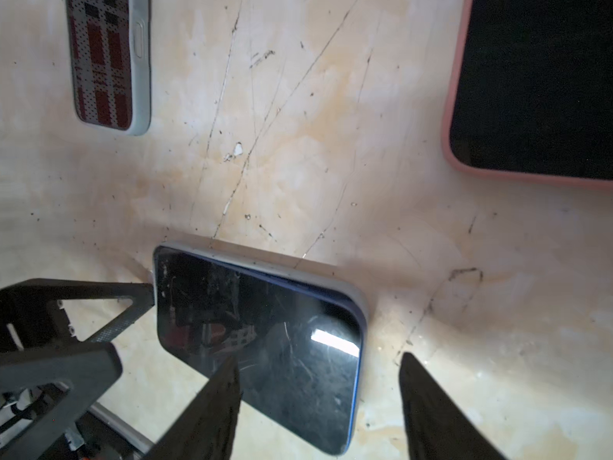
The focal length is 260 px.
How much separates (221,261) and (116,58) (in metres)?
0.14

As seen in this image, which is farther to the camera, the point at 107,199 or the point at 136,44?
the point at 107,199

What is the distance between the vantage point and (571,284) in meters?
0.09

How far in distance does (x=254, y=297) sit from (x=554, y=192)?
0.13m

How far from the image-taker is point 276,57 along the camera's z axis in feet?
0.41

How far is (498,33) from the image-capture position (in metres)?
0.08

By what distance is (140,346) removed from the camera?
0.23 meters

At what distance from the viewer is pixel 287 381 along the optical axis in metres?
0.14

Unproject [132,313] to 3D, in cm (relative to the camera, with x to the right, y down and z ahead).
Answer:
(-12.6, 5.7, 19.6)

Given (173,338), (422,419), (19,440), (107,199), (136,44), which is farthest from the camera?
(107,199)

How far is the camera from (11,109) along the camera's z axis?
26.2 centimetres

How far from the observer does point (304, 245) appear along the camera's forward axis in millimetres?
137

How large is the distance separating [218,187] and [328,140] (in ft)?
0.24

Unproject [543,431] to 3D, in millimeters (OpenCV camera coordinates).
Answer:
(95, 75, 102)

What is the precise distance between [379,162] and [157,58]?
0.497 ft

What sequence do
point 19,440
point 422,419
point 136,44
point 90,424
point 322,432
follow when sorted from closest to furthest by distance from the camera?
point 422,419
point 19,440
point 322,432
point 136,44
point 90,424

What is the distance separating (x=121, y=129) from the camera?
17.4 centimetres

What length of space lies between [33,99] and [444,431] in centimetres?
36.1

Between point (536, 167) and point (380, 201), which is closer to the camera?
point (536, 167)

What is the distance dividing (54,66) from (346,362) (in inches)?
11.80

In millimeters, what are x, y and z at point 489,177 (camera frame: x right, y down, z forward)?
(69, -18, 95)

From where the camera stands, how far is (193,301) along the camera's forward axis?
16.5cm

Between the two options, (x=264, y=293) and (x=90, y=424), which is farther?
(x=90, y=424)
